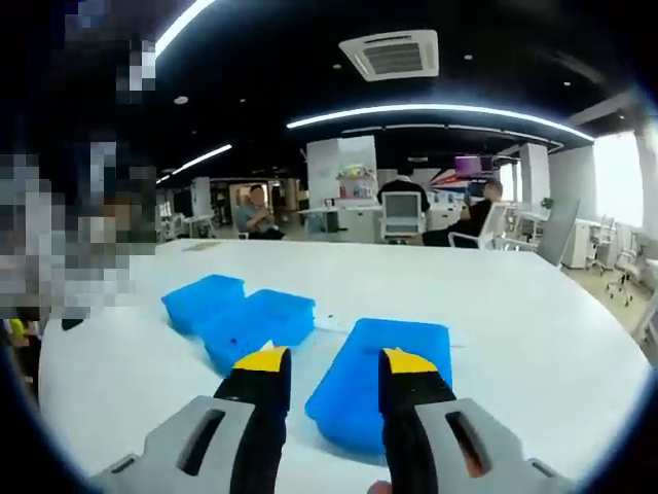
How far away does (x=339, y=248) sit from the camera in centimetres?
92.6

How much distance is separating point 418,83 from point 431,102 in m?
0.647

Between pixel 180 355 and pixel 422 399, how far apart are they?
37.6 centimetres

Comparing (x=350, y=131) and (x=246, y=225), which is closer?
(x=246, y=225)

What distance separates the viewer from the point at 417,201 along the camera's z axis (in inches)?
88.65

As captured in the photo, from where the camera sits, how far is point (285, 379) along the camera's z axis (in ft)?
0.265

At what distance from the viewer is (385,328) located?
0.280m

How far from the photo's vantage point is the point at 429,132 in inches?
161.21

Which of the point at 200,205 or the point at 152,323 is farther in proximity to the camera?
the point at 200,205

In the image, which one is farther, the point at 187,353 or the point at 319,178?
the point at 319,178

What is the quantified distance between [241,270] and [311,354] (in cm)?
50.0

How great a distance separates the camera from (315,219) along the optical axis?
408.7cm

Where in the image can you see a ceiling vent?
(396, 54)

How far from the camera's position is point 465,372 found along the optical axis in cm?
22.0

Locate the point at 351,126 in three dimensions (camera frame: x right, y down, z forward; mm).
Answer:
(375, -2614, 4126)

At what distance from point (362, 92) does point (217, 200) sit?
3870 millimetres

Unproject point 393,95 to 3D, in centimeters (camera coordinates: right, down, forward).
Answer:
(88.4, -227.4, 256.4)

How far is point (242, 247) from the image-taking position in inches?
41.78
